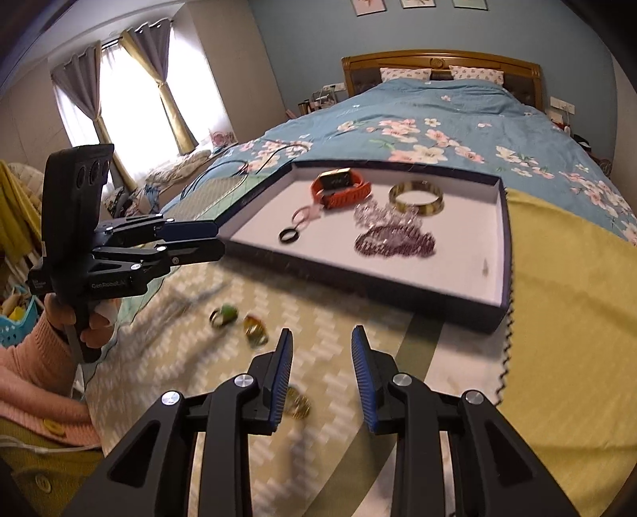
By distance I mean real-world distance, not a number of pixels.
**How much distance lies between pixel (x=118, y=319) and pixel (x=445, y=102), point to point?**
163.9 cm

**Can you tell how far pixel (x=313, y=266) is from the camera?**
18.1 cm

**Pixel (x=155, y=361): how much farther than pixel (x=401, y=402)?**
10.9 cm

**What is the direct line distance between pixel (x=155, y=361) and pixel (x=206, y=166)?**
231.9 cm

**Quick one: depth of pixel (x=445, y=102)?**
100.5 cm

